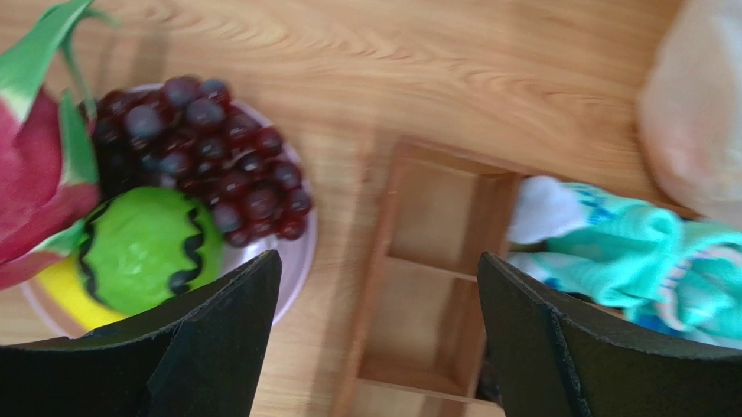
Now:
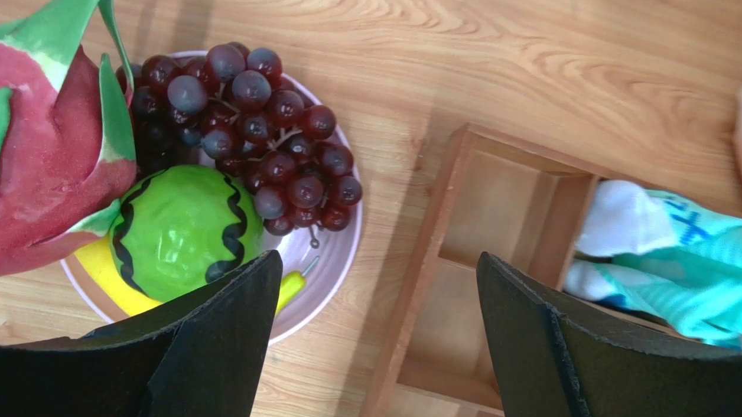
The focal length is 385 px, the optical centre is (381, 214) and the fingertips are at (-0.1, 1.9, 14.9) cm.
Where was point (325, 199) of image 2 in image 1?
[279, 210]
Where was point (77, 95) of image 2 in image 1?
[40, 126]
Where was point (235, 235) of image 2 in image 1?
[195, 246]
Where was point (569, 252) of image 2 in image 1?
[502, 243]
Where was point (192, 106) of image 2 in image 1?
[150, 133]
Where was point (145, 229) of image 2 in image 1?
[108, 245]
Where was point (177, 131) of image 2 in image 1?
[138, 157]
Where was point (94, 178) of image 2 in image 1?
[57, 201]
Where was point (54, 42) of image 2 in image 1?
[17, 80]
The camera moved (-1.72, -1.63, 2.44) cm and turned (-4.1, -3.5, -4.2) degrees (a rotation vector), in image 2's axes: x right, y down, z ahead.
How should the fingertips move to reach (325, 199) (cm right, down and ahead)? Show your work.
In image 1: (279, 210)
Lens distortion: small
Corrected for the turn = (279, 210) rotated by (4.1, 3.5, 4.2) degrees = (305, 176)
Shift in y = 176 - 199 = -23 px
Pixels from centre = 176 - 214 = -38 px
Depth = (focal length * move down - pixels from centre * move ahead) / shift = (385 * (-1.63) - (-38) * 2.44) / (-23) = (-627.55 - (-92.72)) / (-23) = -534.83 / (-23) = 23.3 cm
Right of the camera = (x - centre x) * depth / focal length = (325 - 381) * 23.3 / 385 = -3.4 cm
Down from the camera = (y - centre y) * depth / focal length = (199 - 214) * 23.3 / 385 = -0.9 cm
Offset = (right, down, depth) - fingertips = (-3.4, -0.9, 23.3) - (-0.1, 1.9, 14.9) = (-3.3, -2.8, 8.4) cm
Between the fingers? no
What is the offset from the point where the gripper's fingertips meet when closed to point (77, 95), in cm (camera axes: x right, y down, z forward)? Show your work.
In image 1: (40, 126)
Lens distortion: small
Corrected for the turn = (40, 126) rotated by (4.1, 3.5, 4.2) degrees = (81, 78)
Shift in y = 78 - 95 = -17 px
Pixels from centre = 78 - 214 = -136 px
Depth = (focal length * move down - pixels from centre * move ahead) / shift = (385 * (-1.63) - (-136) * 2.44) / (-17) = (-627.55 - (-331.84)) / (-17) = -295.71 / (-17) = 17.4 cm
Right of the camera ≈ -13.9 cm
Down from the camera ≈ -5.5 cm
Offset = (right, down, depth) - fingertips = (-13.9, -5.5, 17.4) - (-0.1, 1.9, 14.9) = (-13.8, -7.4, 2.5) cm
Between the fingers? no
